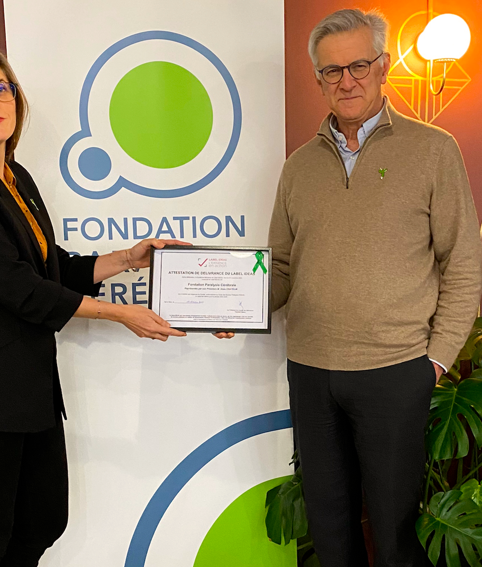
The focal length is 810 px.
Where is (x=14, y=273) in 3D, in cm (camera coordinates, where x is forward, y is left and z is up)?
(205, 57, 2)

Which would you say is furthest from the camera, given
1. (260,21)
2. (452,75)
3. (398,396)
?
(452,75)

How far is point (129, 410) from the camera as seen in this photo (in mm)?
2571

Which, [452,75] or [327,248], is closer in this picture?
[327,248]

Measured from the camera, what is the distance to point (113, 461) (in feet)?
8.41

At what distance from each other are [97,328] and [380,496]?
3.31 feet

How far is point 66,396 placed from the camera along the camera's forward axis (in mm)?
2544

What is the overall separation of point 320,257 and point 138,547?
44.4 inches

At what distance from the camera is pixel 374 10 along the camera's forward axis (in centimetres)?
246

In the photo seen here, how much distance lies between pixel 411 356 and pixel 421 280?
212 millimetres

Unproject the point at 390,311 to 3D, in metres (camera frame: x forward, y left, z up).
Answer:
(2.20, -0.41, -0.08)

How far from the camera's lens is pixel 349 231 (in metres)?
2.26

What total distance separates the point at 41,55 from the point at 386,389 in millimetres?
1416

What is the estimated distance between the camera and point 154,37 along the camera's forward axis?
8.36ft

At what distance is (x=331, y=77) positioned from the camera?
2290mm

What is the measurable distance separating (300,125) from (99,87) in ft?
2.55

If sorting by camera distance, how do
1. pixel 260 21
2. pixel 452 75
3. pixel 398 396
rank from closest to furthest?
pixel 398 396, pixel 260 21, pixel 452 75

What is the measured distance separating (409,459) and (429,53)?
1491mm

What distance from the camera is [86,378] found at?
8.37 ft

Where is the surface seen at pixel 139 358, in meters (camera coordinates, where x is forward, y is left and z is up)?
(2.57, 0.32, -0.24)

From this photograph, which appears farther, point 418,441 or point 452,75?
point 452,75

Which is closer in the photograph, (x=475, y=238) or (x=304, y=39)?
(x=475, y=238)

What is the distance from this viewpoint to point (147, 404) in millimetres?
2580
